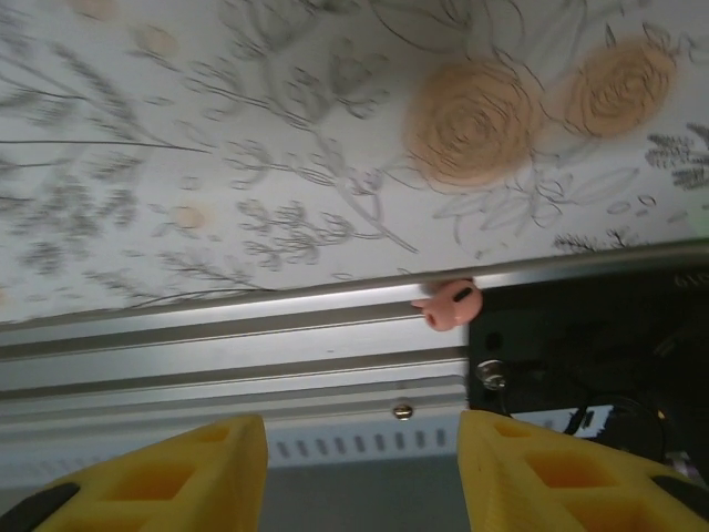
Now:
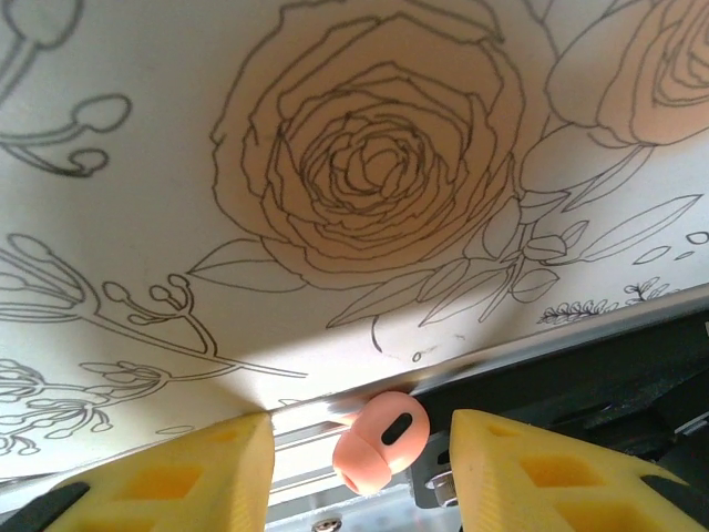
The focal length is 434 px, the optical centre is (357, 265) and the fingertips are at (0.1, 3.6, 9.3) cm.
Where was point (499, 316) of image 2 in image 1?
[527, 234]
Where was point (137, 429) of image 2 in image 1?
[326, 269]
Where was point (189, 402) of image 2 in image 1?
[356, 256]
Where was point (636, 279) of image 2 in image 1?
[613, 225]
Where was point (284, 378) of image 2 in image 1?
[405, 250]
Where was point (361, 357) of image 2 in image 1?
[447, 246]
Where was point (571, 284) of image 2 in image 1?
[569, 219]
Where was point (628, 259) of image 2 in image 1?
[603, 208]
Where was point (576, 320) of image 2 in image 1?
[579, 252]
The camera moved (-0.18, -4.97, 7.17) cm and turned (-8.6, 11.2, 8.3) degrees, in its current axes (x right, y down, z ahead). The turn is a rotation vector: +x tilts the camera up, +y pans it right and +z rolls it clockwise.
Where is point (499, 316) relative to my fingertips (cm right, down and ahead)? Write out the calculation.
Same point in image 1: (527, 234)
Lens distortion: small
Corrected for the turn = (527, 234) rotated by (8.6, -11.2, -8.3) degrees = (428, 153)
Disparity in y = 153 - 316 = -163 px
Pixels from centre = 153 - 265 = -112 px
Depth = (focal length * move down - pixels from centre * move ahead) / disparity = (434 * (-4.97) - (-112) * 7.17) / (-163) = (-2156.98 - (-803.04)) / (-163) = -1353.94 / (-163) = 8.3 cm
Right of the camera = (x - centre x) * depth / focal length = (499 - 357) * 8.3 / 434 = 2.7 cm
Down from the camera = (y - centre y) * depth / focal length = (316 - 265) * 8.3 / 434 = 1.0 cm
Offset = (right, down, depth) - fingertips = (2.7, 1.0, 8.3) - (0.1, 3.6, 9.3) = (2.6, -2.6, -1.0) cm
Would closing now pinch that exact spot? no
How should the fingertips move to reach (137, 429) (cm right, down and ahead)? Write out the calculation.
Same point in image 1: (326, 269)
Lens distortion: small
Corrected for the turn = (326, 269) rotated by (8.6, -11.2, -8.3) degrees = (234, 213)
Disparity in y = 213 - 429 = -216 px
Pixels from centre = 213 - 265 = -52 px
Depth = (focal length * move down - pixels from centre * move ahead) / disparity = (434 * (-4.97) - (-52) * 7.17) / (-216) = (-2156.98 - (-372.84)) / (-216) = -1784.14 / (-216) = 8.3 cm
Right of the camera = (x - centre x) * depth / focal length = (137 - 357) * 8.3 / 434 = -4.2 cm
Down from the camera = (y - centre y) * depth / focal length = (429 - 265) * 8.3 / 434 = 3.1 cm
Offset = (right, down, depth) - fingertips = (-4.2, 3.1, 8.3) - (0.1, 3.6, 9.3) = (-4.3, -0.5, -1.0) cm
Would closing now pinch that exact spot? maybe
